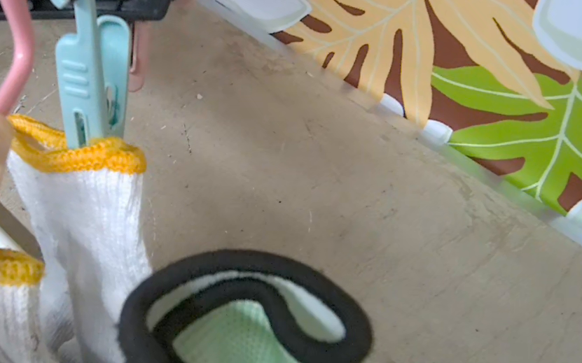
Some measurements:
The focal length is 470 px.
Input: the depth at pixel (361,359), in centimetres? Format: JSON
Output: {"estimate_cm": 9.2}
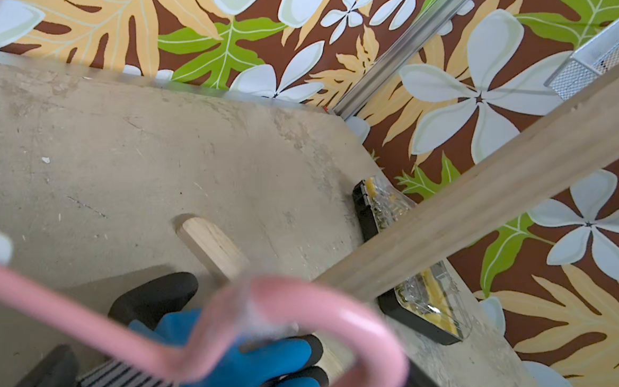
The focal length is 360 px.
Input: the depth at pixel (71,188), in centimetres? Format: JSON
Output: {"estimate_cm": 23.2}
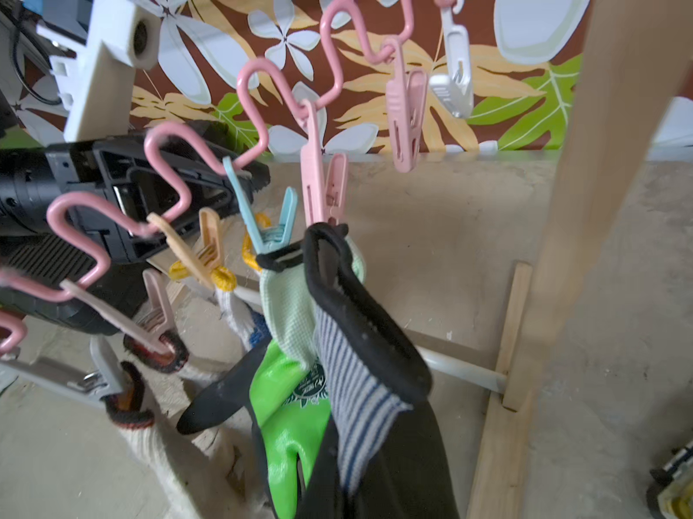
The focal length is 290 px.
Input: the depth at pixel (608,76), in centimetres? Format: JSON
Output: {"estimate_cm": 4.5}
